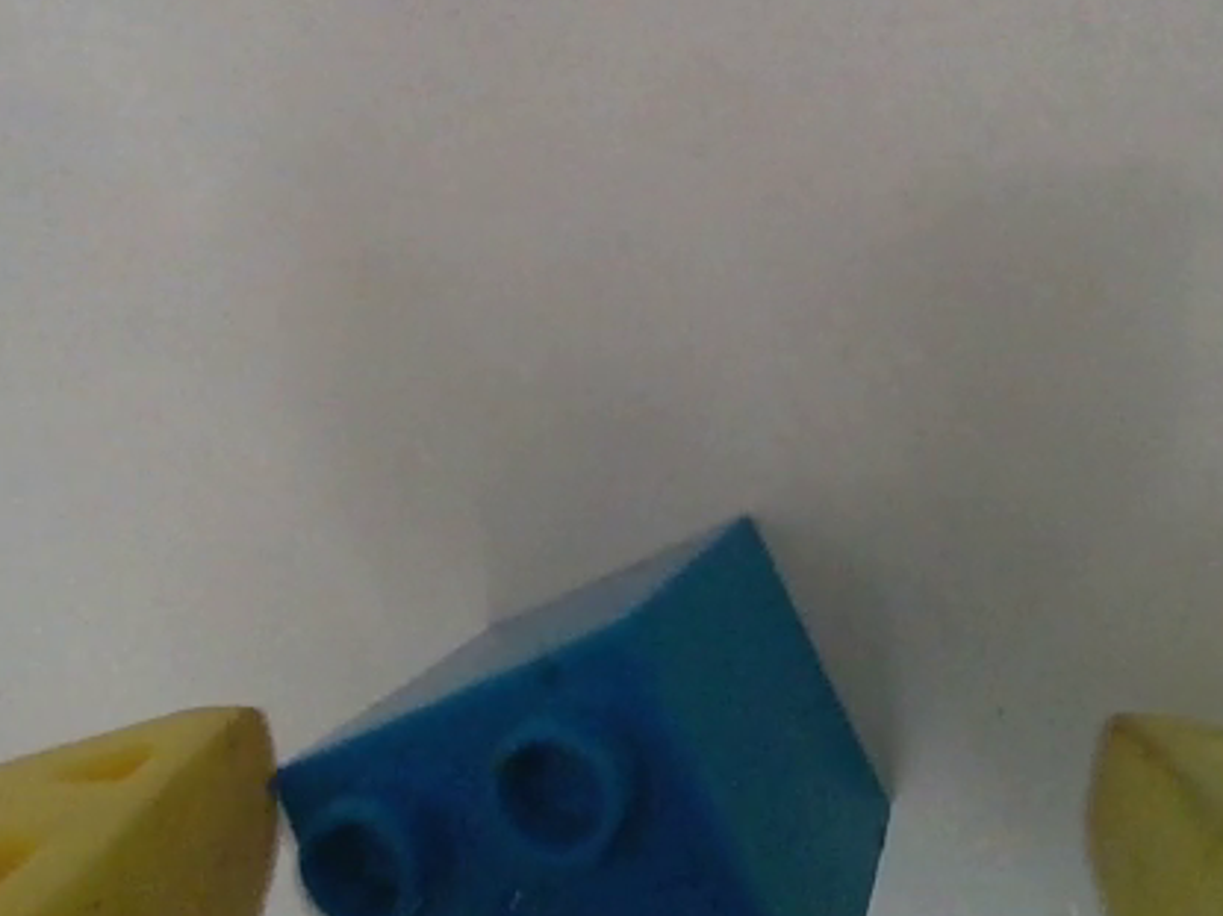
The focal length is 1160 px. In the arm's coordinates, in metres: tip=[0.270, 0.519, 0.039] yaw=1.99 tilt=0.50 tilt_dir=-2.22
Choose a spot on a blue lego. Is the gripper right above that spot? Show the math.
Blue lego: at (596, 840)
Spot straight below the gripper: (688, 767)
Offset right in the image ≈ -0.001 m
Offset up in the image ≈ 0.004 m
Image right, in the arm's axes = (cos(yaw), sin(yaw)) = (cos(1.99), sin(1.99)) = (-0.407, 0.913)
Image up, in the arm's axes = (-sin(yaw), cos(yaw)) = (-0.913, -0.407)
Move = offset right × image right + offset up × image up = -0.001 × (-0.407, 0.913) + 0.004 × (-0.913, -0.407) = (-0.003, -0.003) m
Goal = tip + move = (0.270, 0.519) + (-0.003, -0.003) = (0.267, 0.516) m
Length of the move = √((-0.003)² + (-0.003)²) = 0.004 m
Lined up (within 0.02 m)? 0.004 < 0.02, so yes
